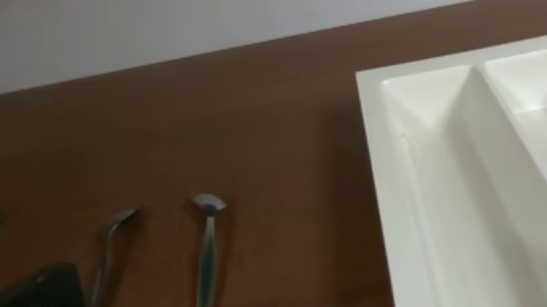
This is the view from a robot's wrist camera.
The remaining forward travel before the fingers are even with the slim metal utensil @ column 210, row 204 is 24.5 cm.
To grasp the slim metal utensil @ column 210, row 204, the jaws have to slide left.
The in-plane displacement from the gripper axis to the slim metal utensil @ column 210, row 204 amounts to 9.0 cm left and 16.6 cm down.
